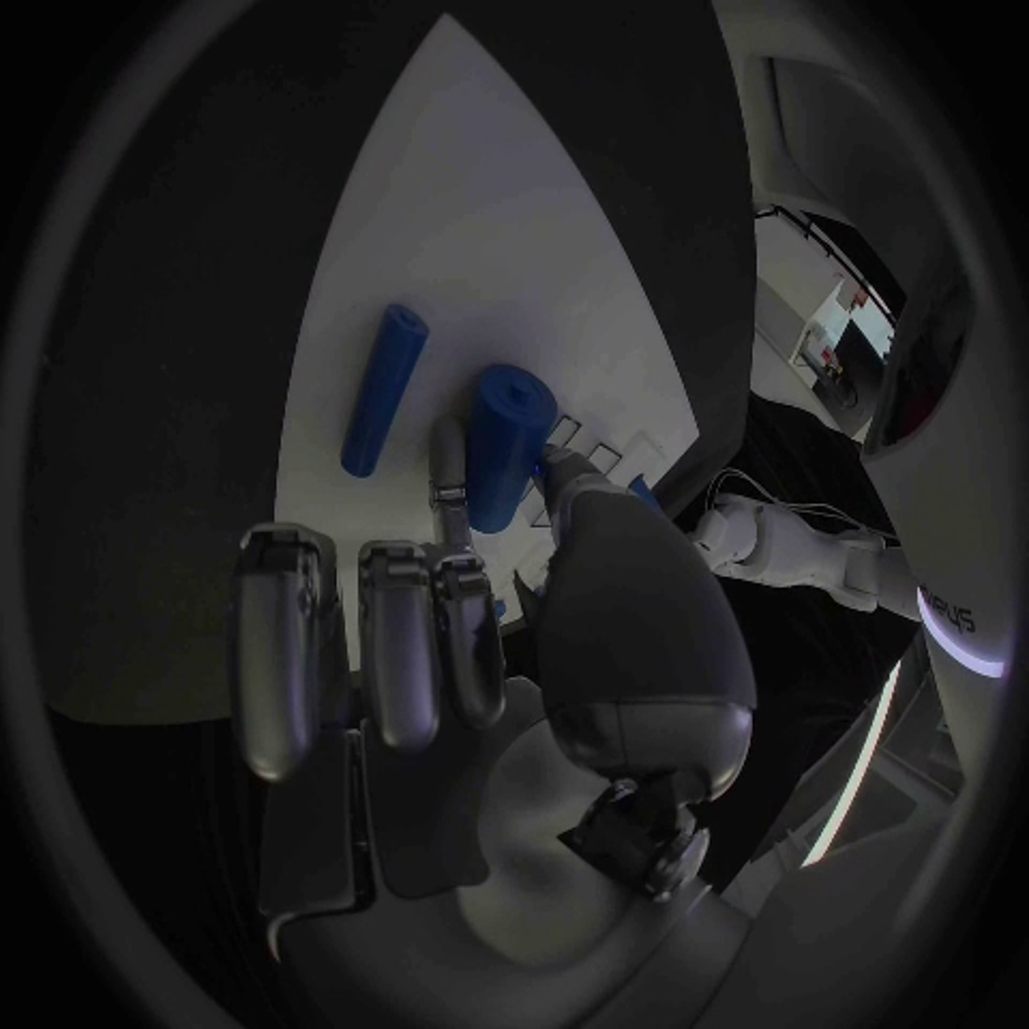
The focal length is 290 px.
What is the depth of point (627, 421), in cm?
19.8
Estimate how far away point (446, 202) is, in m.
0.066
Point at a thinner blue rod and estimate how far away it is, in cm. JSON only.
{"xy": [384, 384], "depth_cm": 8.0}
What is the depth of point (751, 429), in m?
1.048
